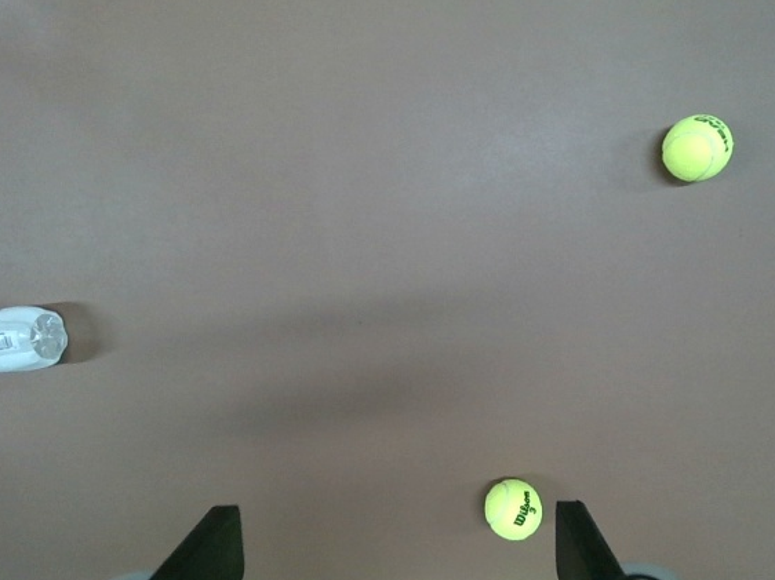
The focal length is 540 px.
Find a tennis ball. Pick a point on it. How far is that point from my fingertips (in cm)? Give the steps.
Where the fingertips would meet: pixel (399, 510), depth ≈ 16.4 cm
Tennis ball: pixel (697, 148), depth ≈ 53.8 cm
Forward = object depth − fingertip depth = 53.8 − 16.4 = 37.4 cm
Right of the fingertips ≈ 27.7 cm
Down from the fingertips ≈ -23.1 cm
Total distance = √(forward² + right² + down²) = √(37.4² + 27.7² + (-23.1)²) = 52.0 cm
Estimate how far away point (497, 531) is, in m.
0.63
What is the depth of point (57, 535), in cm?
70.2
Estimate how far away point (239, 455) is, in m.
0.67
